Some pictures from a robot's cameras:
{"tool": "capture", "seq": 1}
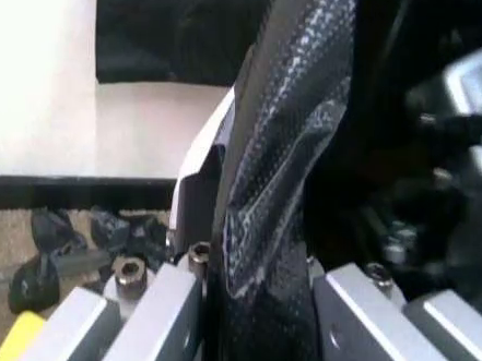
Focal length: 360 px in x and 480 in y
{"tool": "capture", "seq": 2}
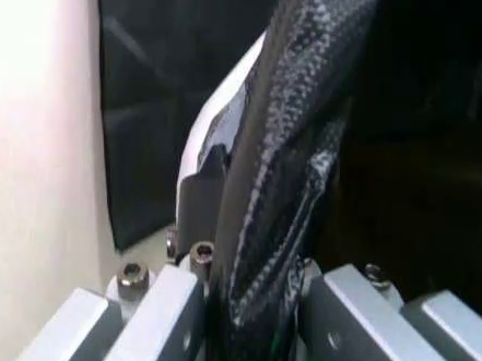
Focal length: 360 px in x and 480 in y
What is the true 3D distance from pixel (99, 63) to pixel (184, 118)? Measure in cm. 11
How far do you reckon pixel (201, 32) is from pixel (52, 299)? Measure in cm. 27
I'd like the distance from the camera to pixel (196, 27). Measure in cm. 38
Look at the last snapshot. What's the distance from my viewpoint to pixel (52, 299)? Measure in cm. 36
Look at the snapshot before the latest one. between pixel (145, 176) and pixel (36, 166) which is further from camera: pixel (145, 176)
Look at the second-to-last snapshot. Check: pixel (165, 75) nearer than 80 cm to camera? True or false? true
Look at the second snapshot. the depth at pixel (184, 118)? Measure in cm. 39
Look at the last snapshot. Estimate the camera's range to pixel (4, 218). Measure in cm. 30
